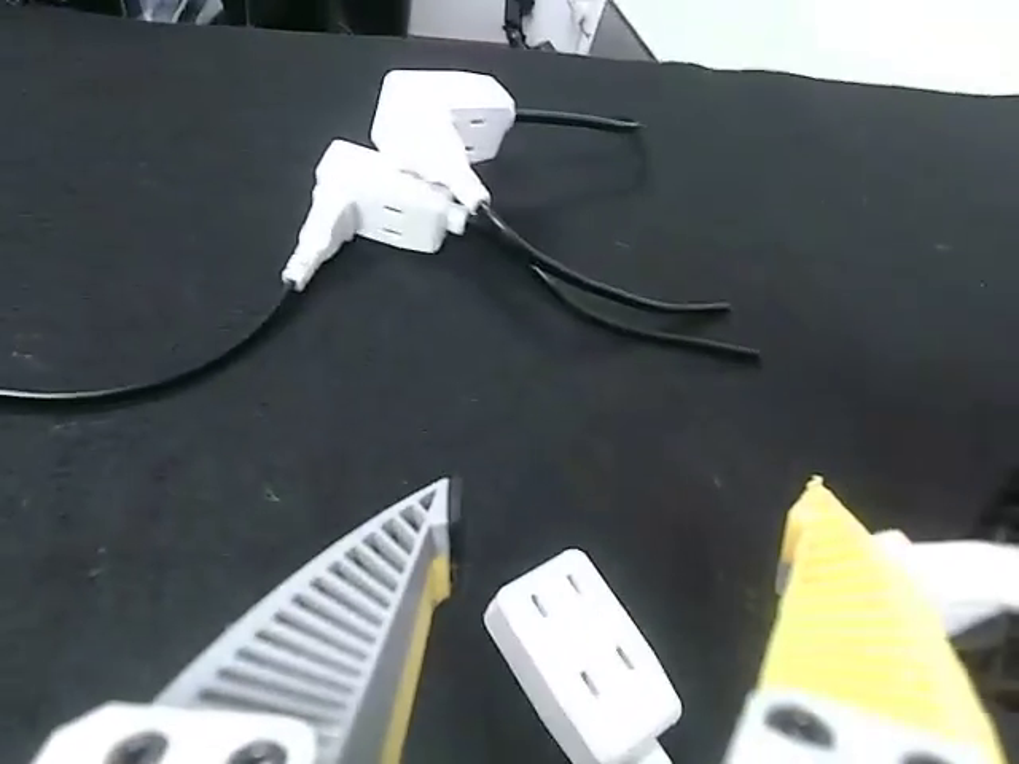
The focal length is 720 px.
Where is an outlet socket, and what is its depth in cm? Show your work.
Pixel: (581, 653)
Edges: (533, 708), (644, 639)
Span in the image = sqrt((644 - 533)**2 + (708 - 639)**2) = 131 px
Real span ~ 3.3 cm
Distance = focal length * real span / span in the image = 720 * 3.3 / 131 = 18.1 cm
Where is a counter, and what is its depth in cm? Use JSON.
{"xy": [193, 223], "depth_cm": 27.2}
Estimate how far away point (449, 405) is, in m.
0.247
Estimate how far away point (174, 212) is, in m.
0.274
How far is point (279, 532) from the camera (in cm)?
20.8
